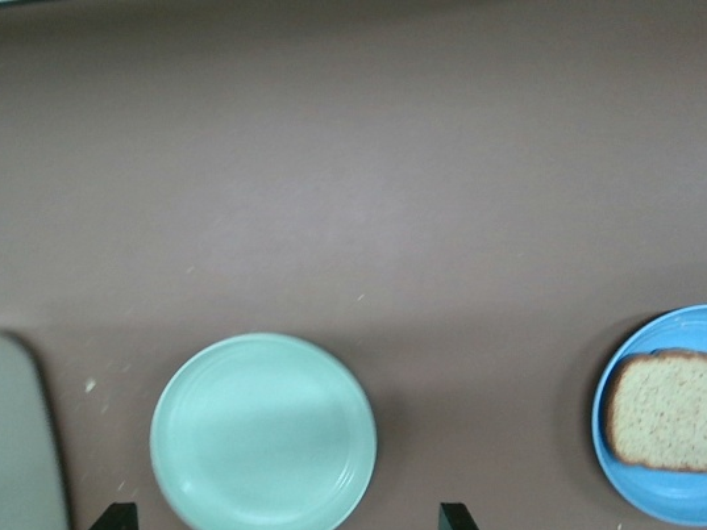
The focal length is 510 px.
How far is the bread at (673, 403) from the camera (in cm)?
45.8
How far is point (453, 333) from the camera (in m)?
0.47
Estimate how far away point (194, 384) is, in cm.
45.6
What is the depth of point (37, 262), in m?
0.46
